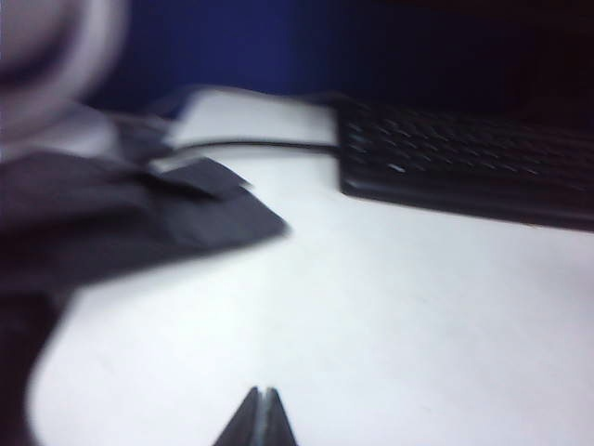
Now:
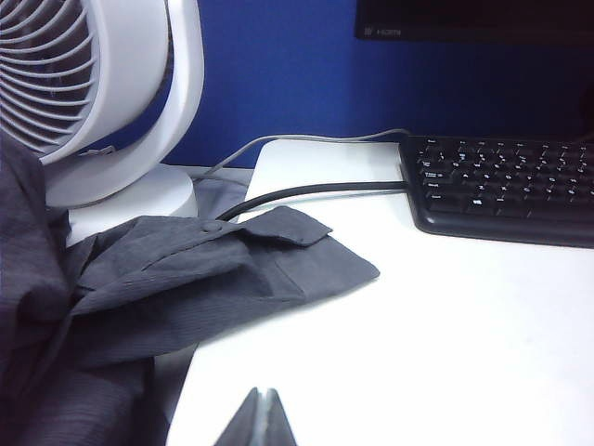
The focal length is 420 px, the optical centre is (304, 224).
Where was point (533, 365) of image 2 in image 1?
[417, 323]
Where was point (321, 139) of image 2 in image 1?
[263, 97]
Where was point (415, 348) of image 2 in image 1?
[308, 302]
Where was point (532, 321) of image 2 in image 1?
[426, 283]
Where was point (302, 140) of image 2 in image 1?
[243, 96]
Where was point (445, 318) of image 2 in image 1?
[345, 276]
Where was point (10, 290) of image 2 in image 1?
out of view
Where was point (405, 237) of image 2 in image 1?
[325, 199]
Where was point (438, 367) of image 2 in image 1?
[326, 320]
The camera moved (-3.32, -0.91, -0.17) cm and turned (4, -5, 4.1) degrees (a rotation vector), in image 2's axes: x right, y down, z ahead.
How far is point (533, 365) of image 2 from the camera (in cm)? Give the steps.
Match in image 1: (417, 323)
Lens distortion: small
Corrected for the turn = (417, 323) rotated by (-4, 5, -4.1) degrees = (468, 348)
Parallax in x = 468 - 533 = -65 px
Pixels from centre = 468 - 304 = 164 px
Depth = (focal length * move right - pixels from centre * move ahead) / parallax = (420 * (-3.32) - 164 * (-0.17)) / (-65) = (-1394.4 - (-27.88)) / (-65) = -1366.52 / (-65) = 21.0 cm
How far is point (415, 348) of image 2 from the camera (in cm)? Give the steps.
Match in image 1: (308, 302)
Lens distortion: small
Corrected for the turn = (308, 302) rotated by (-4, 5, -4.1) degrees = (352, 331)
Parallax in x = 352 - 415 = -63 px
Pixels from centre = 352 - 304 = 48 px
Depth = (focal length * move right - pixels from centre * move ahead) / parallax = (420 * (-3.32) - 48 * (-0.17)) / (-63) = (-1394.4 - (-8.16)) / (-63) = -1386.24 / (-63) = 22.0 cm
